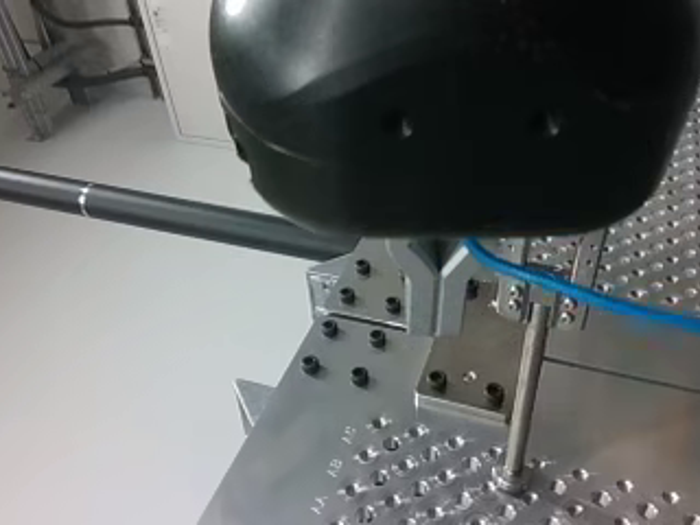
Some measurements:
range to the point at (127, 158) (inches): 76
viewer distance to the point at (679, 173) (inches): 20
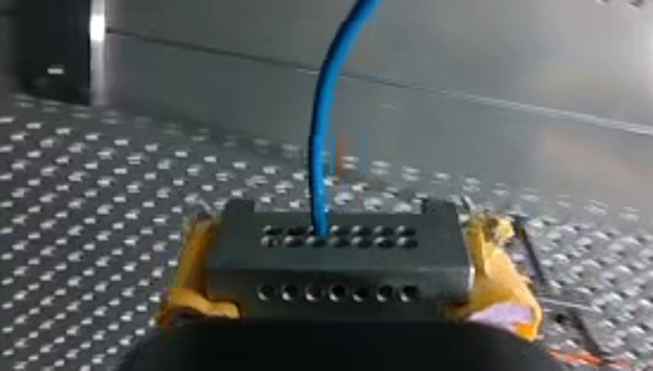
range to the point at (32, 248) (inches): 21
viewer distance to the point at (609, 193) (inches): 19
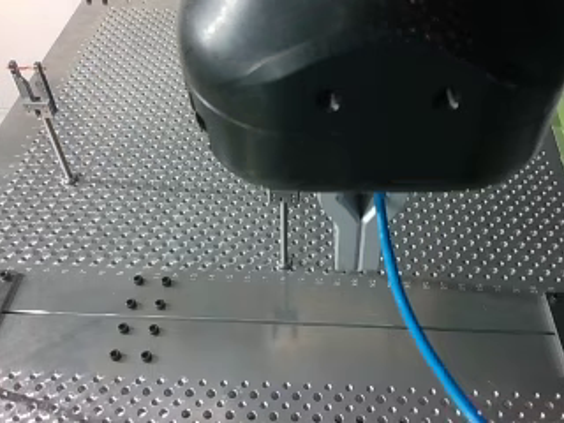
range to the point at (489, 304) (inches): 22
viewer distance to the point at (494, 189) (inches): 27
